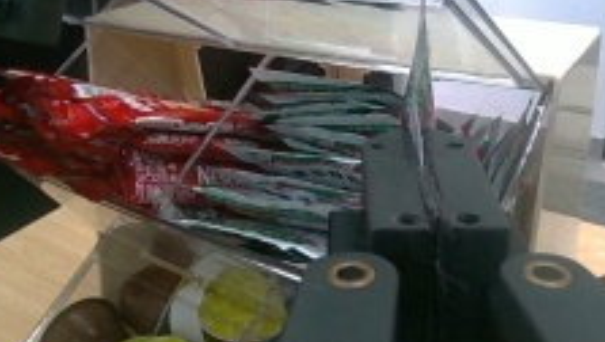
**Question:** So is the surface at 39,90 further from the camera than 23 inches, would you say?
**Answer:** no

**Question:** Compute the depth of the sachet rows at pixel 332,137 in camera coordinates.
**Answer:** 10.1 inches

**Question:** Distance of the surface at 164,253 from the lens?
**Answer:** 15.3 inches

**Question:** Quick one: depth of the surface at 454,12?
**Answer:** 5.1 inches

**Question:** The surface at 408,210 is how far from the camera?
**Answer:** 3.4 inches

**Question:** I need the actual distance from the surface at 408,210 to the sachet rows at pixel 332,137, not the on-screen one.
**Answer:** 6.7 inches

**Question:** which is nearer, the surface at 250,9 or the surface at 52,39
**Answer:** the surface at 250,9

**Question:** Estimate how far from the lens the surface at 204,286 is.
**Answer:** 14.3 inches

